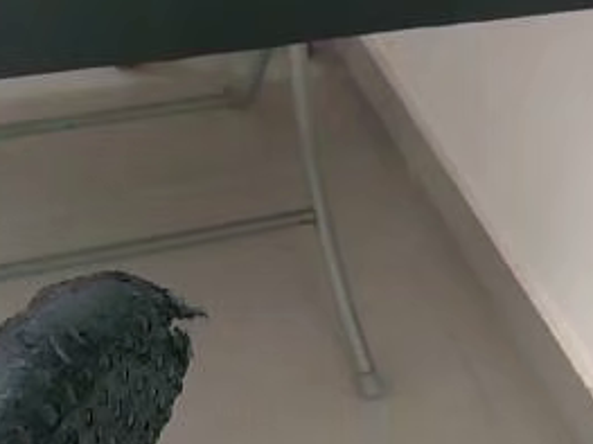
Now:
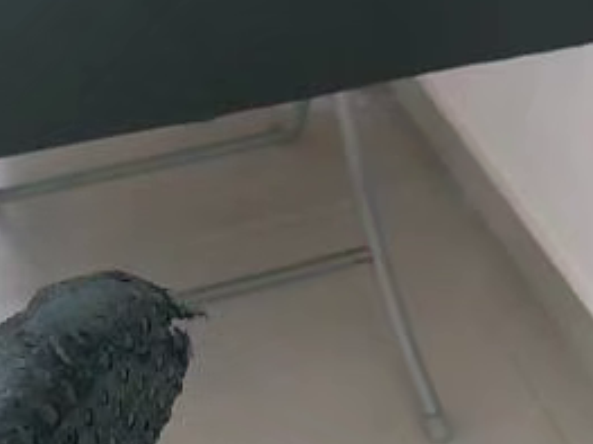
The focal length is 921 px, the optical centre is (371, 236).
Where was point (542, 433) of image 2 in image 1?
[467, 394]
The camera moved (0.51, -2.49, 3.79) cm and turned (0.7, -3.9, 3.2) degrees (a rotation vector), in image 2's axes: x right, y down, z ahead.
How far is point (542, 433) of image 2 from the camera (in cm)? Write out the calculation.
Match in image 1: (467, 394)
Lens distortion: small
Without the rotation = (467, 394) rotated by (-0.7, 3.9, -3.2) degrees = (540, 400)
Parallax in y = 400 - 433 = -33 px
Pixels from centre = 400 - 236 = 164 px
Depth = (focal length × move down - pixels from centre × move ahead) / parallax = (921 × (-2.49) - 164 × 3.79) / (-33) = (-2293.29 - 621.56) / (-33) = -2914.85 / (-33) = 88.3 cm
